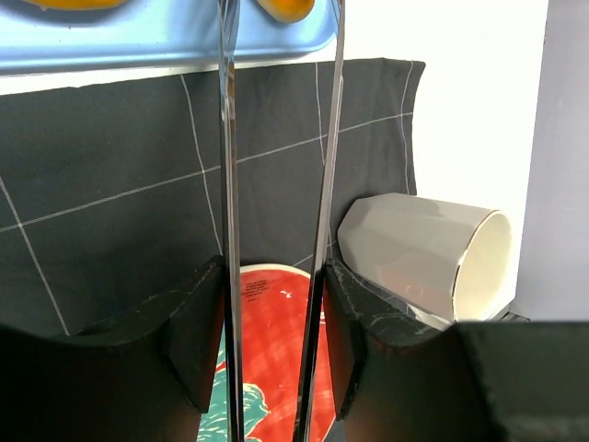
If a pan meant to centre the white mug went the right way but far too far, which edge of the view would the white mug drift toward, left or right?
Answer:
Left
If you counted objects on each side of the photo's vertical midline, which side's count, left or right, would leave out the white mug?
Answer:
Left
